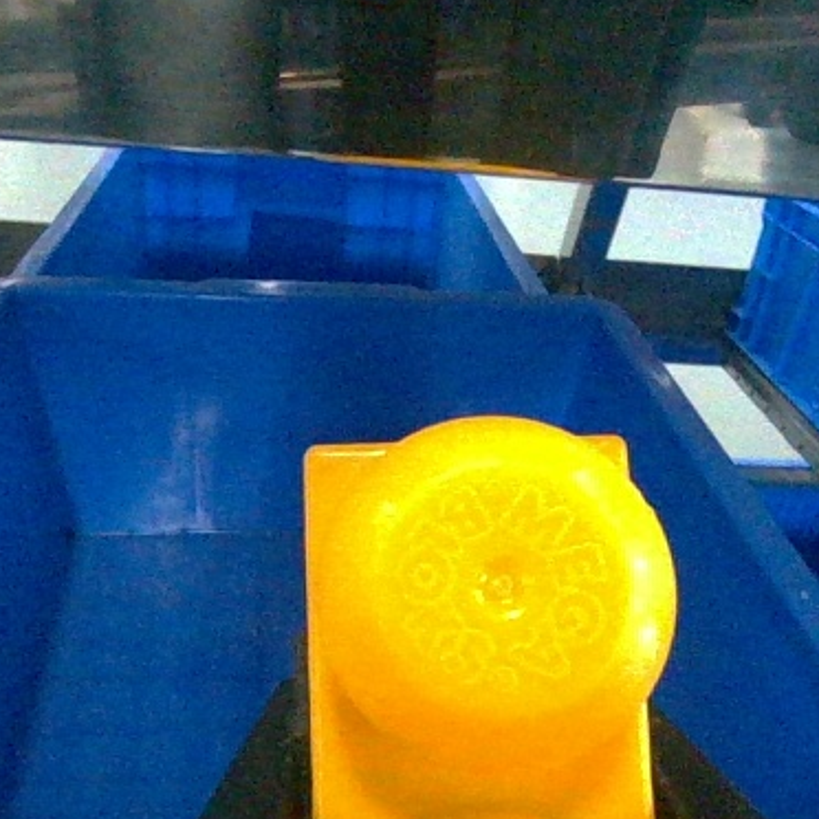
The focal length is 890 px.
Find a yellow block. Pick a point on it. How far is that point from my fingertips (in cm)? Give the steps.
Where the fingertips would meet: pixel (453, 720), depth ~ 10.0 cm
Yellow block: pixel (485, 694), depth ~ 6.6 cm
Ahead = object depth - fingertip depth = 6.6 - 10.0 = -3.4 cm
Right of the fingertips ~ -0.1 cm
Down from the fingertips ~ -1.0 cm
Straight-line distance = sqrt(ahead**2 + right**2 + down**2) = sqrt((-3.4)**2 + (-0.1)**2 + (-1.0)**2) = 3.5 cm
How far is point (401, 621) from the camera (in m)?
0.066
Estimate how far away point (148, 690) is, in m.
0.490
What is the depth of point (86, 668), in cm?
49.8
